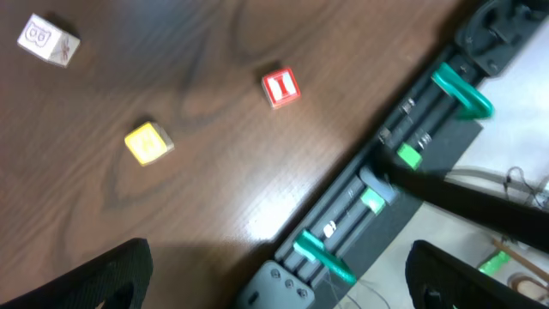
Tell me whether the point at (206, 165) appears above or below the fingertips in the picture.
above
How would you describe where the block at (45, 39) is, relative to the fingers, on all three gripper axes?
211 mm left; 56 mm up; 201 mm forward
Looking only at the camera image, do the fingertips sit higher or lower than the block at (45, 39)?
lower
